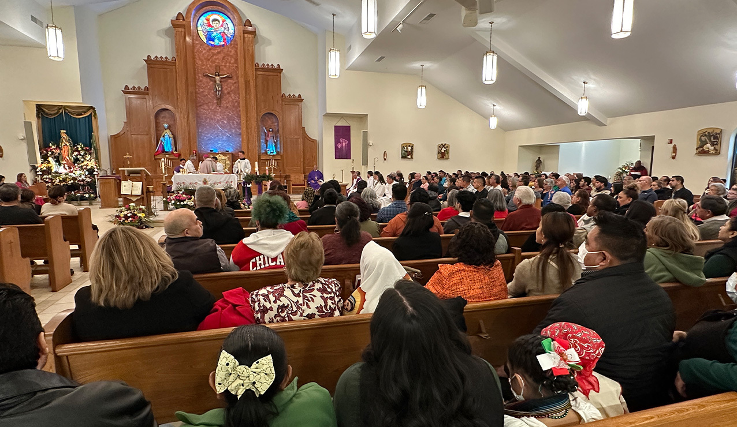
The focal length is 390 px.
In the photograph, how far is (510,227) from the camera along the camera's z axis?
421 cm

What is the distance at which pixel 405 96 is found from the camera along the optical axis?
43.5ft

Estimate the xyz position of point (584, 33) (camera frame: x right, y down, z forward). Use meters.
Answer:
(4.14, -3.45, 7.57)

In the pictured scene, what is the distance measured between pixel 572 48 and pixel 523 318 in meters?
8.12

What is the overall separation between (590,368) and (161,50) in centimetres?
1368

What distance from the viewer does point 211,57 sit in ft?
39.9

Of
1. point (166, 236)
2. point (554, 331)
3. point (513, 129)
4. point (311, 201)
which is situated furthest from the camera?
point (513, 129)

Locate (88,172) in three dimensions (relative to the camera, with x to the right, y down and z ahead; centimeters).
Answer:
(-761, -111, 1073)

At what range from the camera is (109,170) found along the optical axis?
11.5m

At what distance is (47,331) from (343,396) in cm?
117

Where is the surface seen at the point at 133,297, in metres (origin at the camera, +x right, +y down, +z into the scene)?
(-0.94, 0.33, 1.57)

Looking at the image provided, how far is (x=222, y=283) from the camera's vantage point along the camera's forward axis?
2.45 metres

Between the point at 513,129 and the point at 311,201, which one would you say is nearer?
the point at 311,201

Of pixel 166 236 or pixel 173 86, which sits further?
pixel 173 86

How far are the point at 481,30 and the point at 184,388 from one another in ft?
30.4

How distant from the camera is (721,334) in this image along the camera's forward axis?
4.33 feet

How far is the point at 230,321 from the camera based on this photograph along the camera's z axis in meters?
1.77

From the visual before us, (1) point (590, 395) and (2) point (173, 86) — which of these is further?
(2) point (173, 86)

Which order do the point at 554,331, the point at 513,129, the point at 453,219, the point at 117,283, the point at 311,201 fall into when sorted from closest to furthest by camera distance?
the point at 554,331 → the point at 117,283 → the point at 453,219 → the point at 311,201 → the point at 513,129

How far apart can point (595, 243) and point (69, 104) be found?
12801 millimetres

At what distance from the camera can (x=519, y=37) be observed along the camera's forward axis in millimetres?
8867

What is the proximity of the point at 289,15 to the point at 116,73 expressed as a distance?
5329mm

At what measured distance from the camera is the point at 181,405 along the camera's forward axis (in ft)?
5.56
